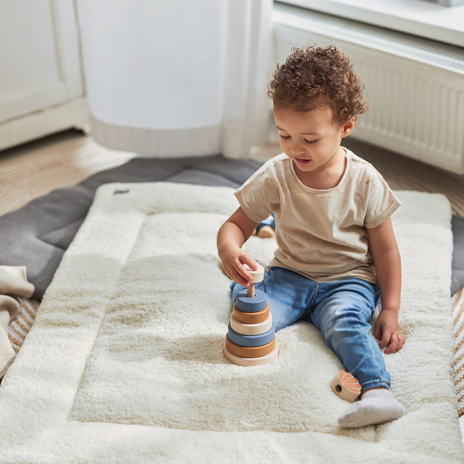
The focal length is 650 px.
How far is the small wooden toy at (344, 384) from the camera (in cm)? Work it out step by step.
Opposite edges: (334, 377), (358, 396)
True size ≈ 5.4 cm
Size in the image = sqrt((358 - 334)^2 + (396 - 377)^2) = 31 px
Depth = focal length * true size / size in the image = 650 * 5.4 / 31 = 113.2 cm
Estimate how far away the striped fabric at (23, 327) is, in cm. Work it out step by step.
Opposite edges: (37, 301), (13, 349)
True size ≈ 12.1 cm
Size in the image = sqrt((37 - 13)^2 + (349 - 301)^2) = 54 px
Depth = focal length * true size / size in the image = 650 * 12.1 / 54 = 145.6 cm
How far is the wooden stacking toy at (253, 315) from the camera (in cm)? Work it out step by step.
Opposite edges: (247, 267), (263, 363)
True size ≈ 17.5 cm
Size in the image = sqrt((263 - 247)^2 + (363 - 267)^2) = 97 px
Depth = focal length * true size / size in the image = 650 * 17.5 / 97 = 117.3 cm
